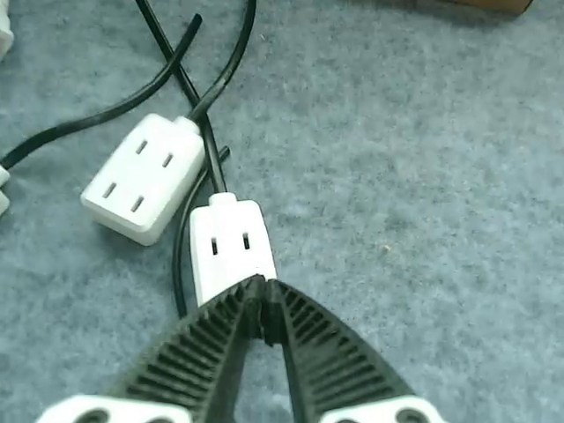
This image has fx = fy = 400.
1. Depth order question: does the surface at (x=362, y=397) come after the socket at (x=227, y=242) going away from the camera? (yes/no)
No
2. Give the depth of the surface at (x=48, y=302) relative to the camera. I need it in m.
0.152 meters from the camera.
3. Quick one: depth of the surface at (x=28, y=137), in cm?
Depth: 18.1 centimeters.
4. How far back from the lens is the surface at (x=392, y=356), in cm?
The camera is 15.6 centimeters from the surface at (x=392, y=356).
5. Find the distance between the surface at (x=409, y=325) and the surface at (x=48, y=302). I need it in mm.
Around 142 millimeters, point to point.
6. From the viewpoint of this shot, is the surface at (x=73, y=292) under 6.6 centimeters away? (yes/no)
No
